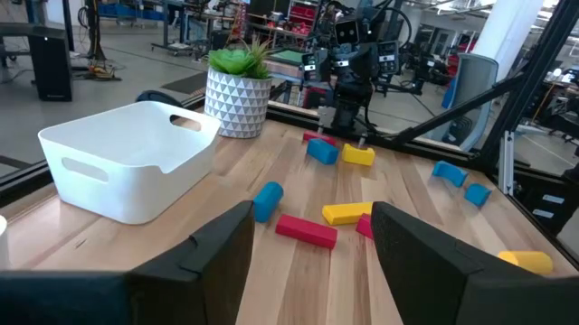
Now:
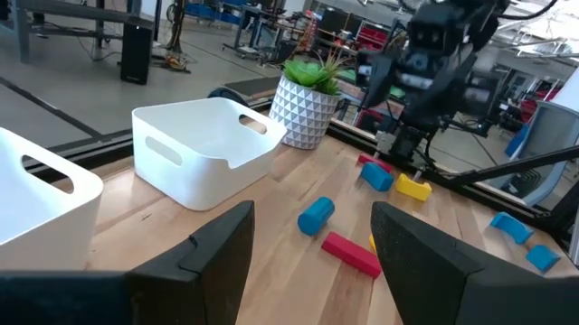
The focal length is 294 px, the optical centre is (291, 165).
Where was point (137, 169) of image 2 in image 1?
[62, 194]
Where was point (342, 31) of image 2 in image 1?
[272, 12]
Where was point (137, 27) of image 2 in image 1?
[45, 38]
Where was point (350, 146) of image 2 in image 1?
[294, 127]
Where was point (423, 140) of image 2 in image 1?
[361, 108]
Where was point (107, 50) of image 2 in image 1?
[15, 69]
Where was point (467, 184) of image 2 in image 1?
[407, 142]
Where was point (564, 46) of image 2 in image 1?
[474, 0]
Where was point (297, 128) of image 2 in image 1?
[235, 118]
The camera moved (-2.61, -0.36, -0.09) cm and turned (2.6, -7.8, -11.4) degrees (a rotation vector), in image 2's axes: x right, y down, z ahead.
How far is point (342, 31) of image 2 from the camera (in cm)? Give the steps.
Same point in image 1: (272, 12)
Lens distortion: small
Without the rotation = (272, 12) rotated by (-2.6, 7.8, 11.4) degrees = (341, 31)
Disparity in x = 341 - 342 = -1 px, too small to triangulate
Depth ≈ 410.8 cm
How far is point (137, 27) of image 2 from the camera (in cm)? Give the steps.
Same point in image 1: (45, 38)
Lens distortion: small
Without the rotation = (45, 38) rotated by (-2.6, 7.8, 11.4) degrees = (135, 27)
Disparity in x = 135 - 137 = -2 px, too small to triangulate
Depth ≈ 297.1 cm
